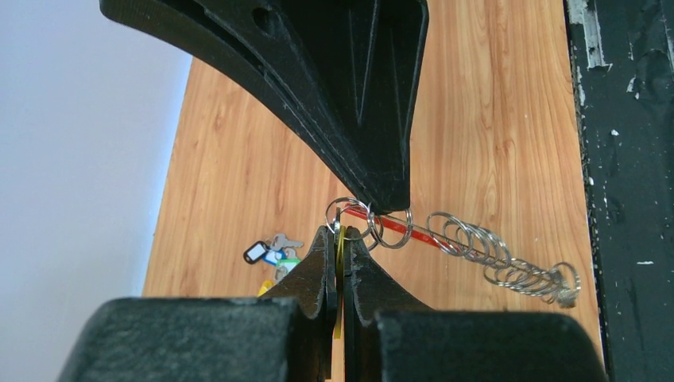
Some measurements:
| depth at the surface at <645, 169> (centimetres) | 26.3 |
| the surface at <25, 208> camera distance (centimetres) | 54.5 |
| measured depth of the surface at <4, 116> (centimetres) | 53.6 |
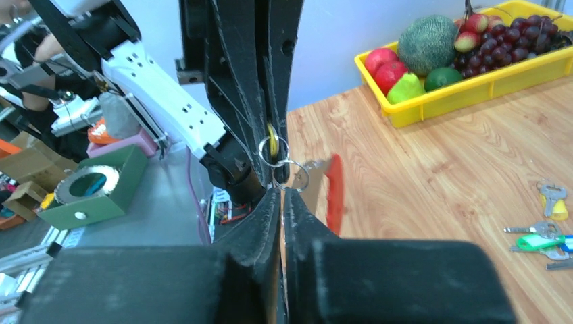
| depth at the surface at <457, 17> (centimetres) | 68.2 |
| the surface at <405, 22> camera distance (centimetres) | 68.0 |
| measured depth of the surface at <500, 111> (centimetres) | 50.8 |
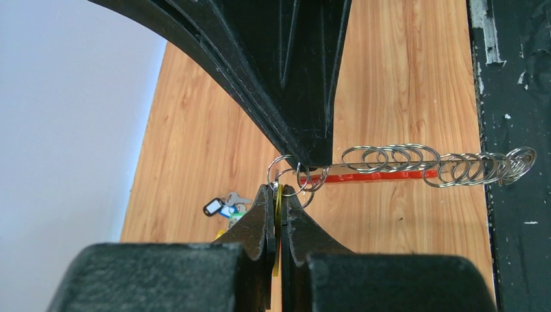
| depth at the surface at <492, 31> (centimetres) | 31.5 |
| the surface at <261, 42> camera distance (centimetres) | 10.2 |
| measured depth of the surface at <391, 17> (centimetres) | 39.7 |
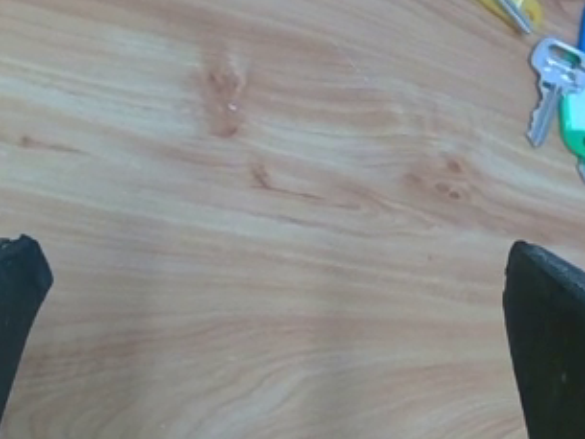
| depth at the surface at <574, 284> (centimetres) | 12.4 |
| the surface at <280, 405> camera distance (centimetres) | 25.6 |
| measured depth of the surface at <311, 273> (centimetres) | 27.5 |
